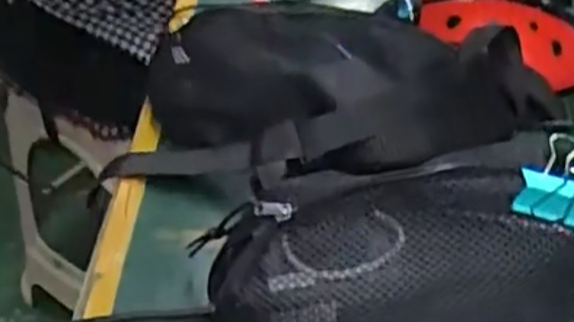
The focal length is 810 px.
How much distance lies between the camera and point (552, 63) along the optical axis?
62.5 cm

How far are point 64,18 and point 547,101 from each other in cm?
58.6

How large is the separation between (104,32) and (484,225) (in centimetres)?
62.5

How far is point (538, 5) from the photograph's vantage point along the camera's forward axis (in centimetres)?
65.6

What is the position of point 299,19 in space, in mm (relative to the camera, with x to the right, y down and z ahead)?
(9, -105, 595)

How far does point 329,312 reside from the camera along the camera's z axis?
447 millimetres

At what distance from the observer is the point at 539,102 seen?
611 millimetres

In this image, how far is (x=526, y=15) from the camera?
631 mm

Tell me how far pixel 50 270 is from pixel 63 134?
287 millimetres

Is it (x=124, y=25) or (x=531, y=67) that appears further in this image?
(x=124, y=25)

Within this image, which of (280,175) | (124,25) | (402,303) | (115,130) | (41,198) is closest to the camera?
(402,303)

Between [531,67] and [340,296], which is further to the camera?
[531,67]

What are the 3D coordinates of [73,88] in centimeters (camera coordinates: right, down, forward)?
(-27.3, -9.3, 103.7)

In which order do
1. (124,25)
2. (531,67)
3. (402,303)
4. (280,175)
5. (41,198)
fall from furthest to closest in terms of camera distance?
(41,198) > (124,25) > (531,67) > (280,175) > (402,303)

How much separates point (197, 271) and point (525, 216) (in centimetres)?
20.6

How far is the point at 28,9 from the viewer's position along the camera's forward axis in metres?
0.971

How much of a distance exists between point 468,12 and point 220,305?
31.6 cm

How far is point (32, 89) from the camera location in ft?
3.574

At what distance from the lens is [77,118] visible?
1.081 m

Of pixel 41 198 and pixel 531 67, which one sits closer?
pixel 531 67

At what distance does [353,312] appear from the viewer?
448 millimetres

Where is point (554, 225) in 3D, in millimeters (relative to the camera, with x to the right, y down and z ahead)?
(145, 35, 441)

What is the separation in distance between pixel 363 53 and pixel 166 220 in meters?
0.177
